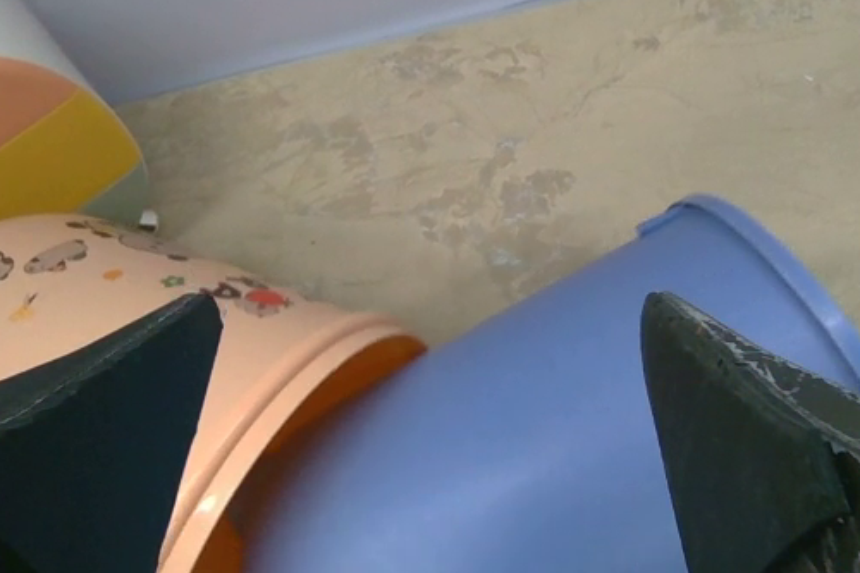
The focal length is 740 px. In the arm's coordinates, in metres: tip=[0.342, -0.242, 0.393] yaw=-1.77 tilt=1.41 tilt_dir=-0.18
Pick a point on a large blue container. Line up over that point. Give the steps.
Large blue container: pixel (537, 503)
Where the gripper would land: (495, 468)
Gap right in the picture ≈ 0.016 m
Gap up in the picture ≈ -0.012 m
Picture right, in the arm's axes = (cos(yaw), sin(yaw)) = (cos(-1.77), sin(-1.77)) = (-0.198, -0.980)
Picture up, in the arm's axes = (-sin(yaw), cos(yaw)) = (0.980, -0.198)
Move = gap right × picture right + gap up × picture up = 0.016 × (-0.198, -0.980) + (-0.012) × (0.980, -0.198) = (-0.015, -0.013) m
Goal = tip + move = (0.342, -0.242) + (-0.015, -0.013) = (0.327, -0.255) m
Distance to move = √((-0.015)² + (-0.013)²) = 0.01985 m
Lined up to begin with (within 0.02 m)? 0.01985 < 0.02, so yes
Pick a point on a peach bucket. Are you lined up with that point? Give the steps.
Peach bucket: pixel (47, 279)
Where the gripper would land: (495, 468)
Gap right in the picture ≈ -0.223 m
Gap up in the picture ≈ 0.098 m
Picture right, in the arm's axes = (cos(yaw), sin(yaw)) = (cos(-1.77), sin(-1.77)) = (-0.198, -0.980)
Picture up, in the arm's axes = (-sin(yaw), cos(yaw)) = (0.980, -0.198)
Move = gap right × picture right + gap up × picture up = -0.223 × (-0.198, -0.980) + 0.098 × (0.980, -0.198) = (0.140, 0.199) m
Goal = tip + move = (0.342, -0.242) + (0.140, 0.199) = (0.482, -0.043) m
Distance to move = √(0.140² + 0.199²) = 0.243 m
Lined up (within 0.02 m)? 0.243 ≥ 0.02, so no
